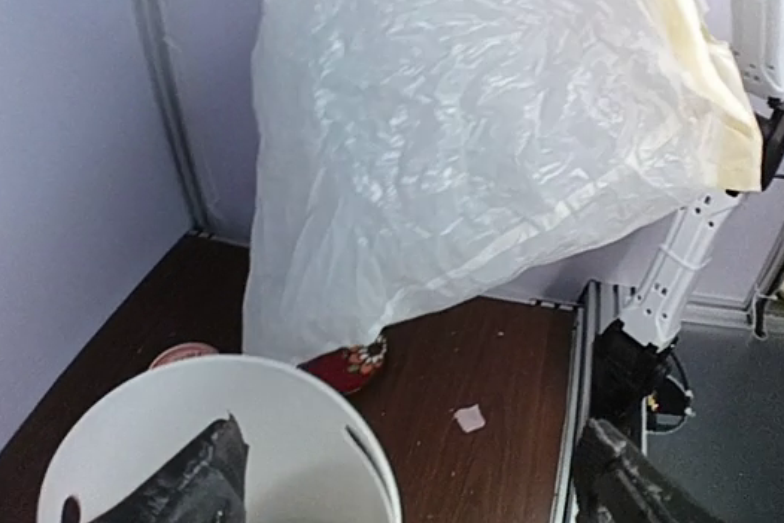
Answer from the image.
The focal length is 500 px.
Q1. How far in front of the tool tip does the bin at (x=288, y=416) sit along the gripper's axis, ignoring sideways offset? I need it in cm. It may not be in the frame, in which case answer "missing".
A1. 16.1 cm.

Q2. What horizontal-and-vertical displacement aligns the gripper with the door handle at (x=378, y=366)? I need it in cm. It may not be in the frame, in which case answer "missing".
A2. missing

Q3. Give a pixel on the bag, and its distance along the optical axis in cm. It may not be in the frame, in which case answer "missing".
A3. (x=467, y=72), 27.0 cm

